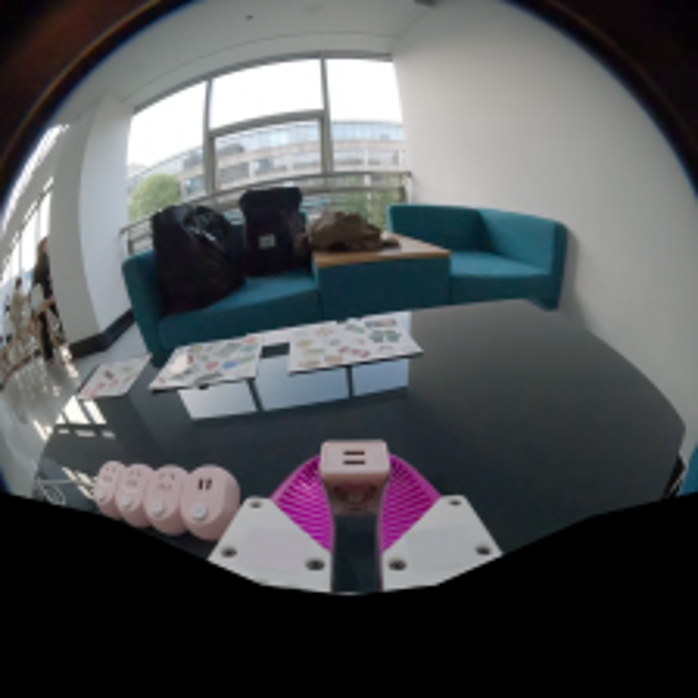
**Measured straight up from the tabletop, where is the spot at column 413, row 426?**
0.000 metres.

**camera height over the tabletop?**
0.223 metres.

